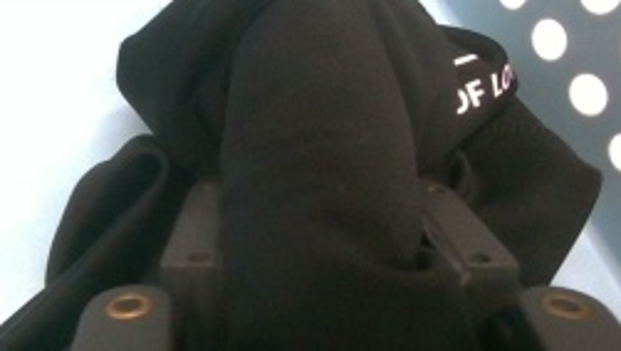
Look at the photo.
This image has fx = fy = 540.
Looking through the camera, the spot at pixel 92,33 is about 12.4 centimeters away.
The estimated distance from the spot at pixel 426,6 to the spot at pixel 11,102 is 10.7 centimeters.
The 3D distance between the spot at pixel 552,77 and the spot at pixel 92,33 comes to 10.2 centimeters.
